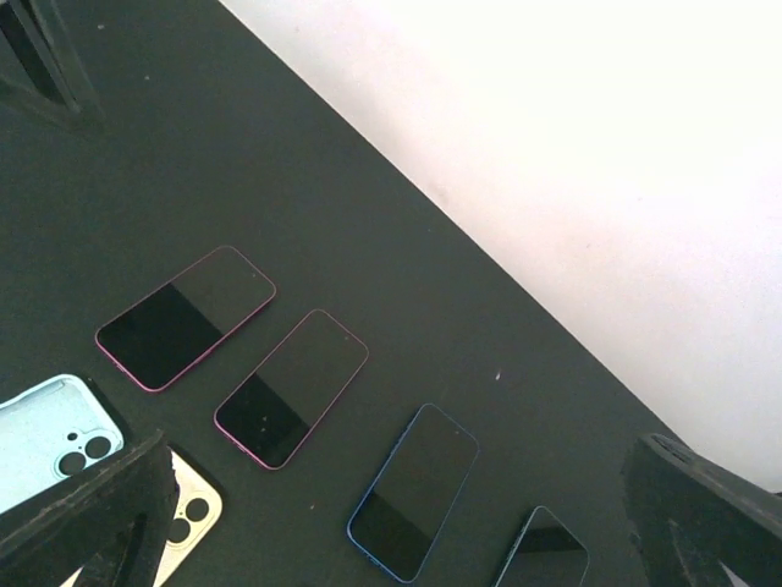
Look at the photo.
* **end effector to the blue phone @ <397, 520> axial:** 8.1 in
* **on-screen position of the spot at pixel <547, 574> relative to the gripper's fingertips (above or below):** below
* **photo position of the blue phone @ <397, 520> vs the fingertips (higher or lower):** lower
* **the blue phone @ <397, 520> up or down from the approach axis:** down
